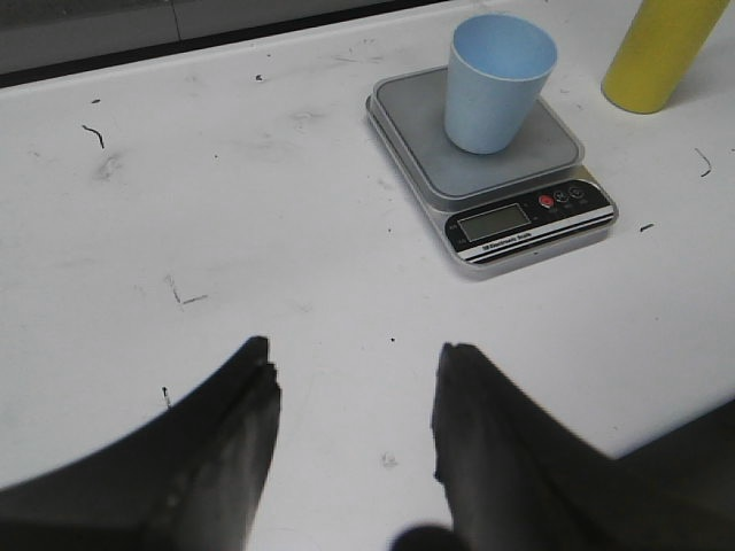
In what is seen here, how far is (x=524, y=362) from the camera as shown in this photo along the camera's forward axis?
0.389 meters

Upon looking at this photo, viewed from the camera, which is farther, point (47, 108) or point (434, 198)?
point (47, 108)

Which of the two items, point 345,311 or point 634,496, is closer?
point 634,496

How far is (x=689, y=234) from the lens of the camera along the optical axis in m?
0.467

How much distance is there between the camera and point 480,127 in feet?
1.384

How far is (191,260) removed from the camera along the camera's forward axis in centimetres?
41.9

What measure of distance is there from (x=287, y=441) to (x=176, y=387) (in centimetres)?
8.1

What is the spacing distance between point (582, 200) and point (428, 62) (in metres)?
0.225

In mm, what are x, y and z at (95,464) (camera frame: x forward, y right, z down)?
(70, -34, 27)

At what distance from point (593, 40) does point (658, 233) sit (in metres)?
0.264

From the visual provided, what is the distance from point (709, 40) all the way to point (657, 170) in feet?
0.784

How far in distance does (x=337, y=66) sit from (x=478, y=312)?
0.975ft

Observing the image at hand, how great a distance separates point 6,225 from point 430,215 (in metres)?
0.319

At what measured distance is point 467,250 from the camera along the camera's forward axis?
415mm

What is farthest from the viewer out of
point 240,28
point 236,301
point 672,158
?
point 240,28

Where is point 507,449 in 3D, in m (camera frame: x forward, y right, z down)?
(0.085, 0.021, 0.030)

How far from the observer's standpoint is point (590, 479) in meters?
0.072

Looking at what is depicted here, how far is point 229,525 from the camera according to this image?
0.284 ft

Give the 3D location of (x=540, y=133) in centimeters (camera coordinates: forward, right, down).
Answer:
(47.1, 14.3, -9.7)

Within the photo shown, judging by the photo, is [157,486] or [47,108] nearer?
[157,486]

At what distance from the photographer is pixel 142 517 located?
59mm

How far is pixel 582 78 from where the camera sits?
1.895 ft

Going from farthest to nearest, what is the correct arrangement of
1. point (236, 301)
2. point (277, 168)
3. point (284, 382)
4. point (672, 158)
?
point (672, 158), point (277, 168), point (236, 301), point (284, 382)
